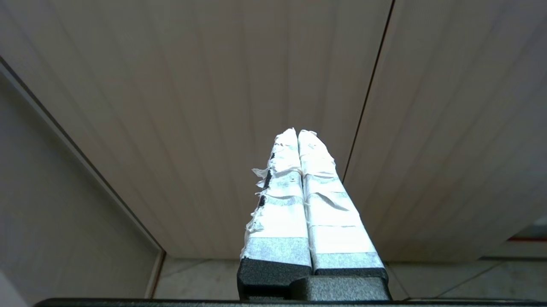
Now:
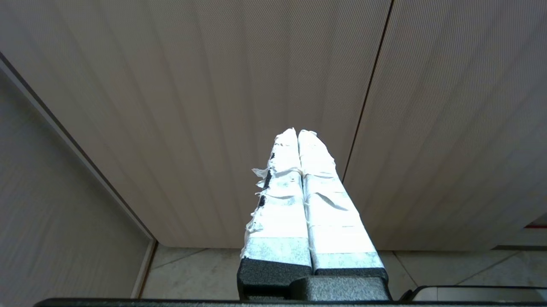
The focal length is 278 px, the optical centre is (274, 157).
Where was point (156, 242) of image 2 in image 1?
[164, 252]
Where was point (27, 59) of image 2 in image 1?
[65, 108]
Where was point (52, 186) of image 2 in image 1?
[77, 209]
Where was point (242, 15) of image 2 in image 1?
[252, 79]
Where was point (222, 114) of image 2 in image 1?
[231, 151]
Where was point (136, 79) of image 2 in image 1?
[158, 124]
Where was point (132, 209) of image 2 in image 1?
[145, 225]
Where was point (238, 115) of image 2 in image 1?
[245, 152]
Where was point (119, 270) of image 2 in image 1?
[132, 280]
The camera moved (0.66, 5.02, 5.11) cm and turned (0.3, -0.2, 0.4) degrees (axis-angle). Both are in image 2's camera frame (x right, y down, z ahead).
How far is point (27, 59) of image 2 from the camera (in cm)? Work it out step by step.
Same point in image 1: (65, 108)
Lens distortion: small
With the camera's turn undone = (65, 108) rotated by (-0.3, 0.2, -0.4) degrees = (66, 111)
Parallax in y = 111 - 59 = 52 px
Pixels from centre = 111 - 157 = -46 px
Depth = (focal length * move down - pixels from centre * move ahead) / parallax = (278 * 5.02 - (-46) * 5.11) / 52 = (1395.56 - (-235.06)) / 52 = 1630.62 / 52 = 31.4 cm
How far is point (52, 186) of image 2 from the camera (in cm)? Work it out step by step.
Same point in image 1: (77, 209)
Lens distortion: small
With the camera's turn undone = (77, 209) rotated by (-0.3, 0.2, -0.4) degrees = (79, 212)
Parallax in x = 79 - 52 = 27 px
Pixels from centre = 79 - 274 = -195 px
Depth = (focal length * move right - pixels from centre * move ahead) / parallax = (278 * 0.66 - (-195) * 5.11) / 27 = (183.48 - (-996.45)) / 27 = 1179.93 / 27 = 43.7 cm
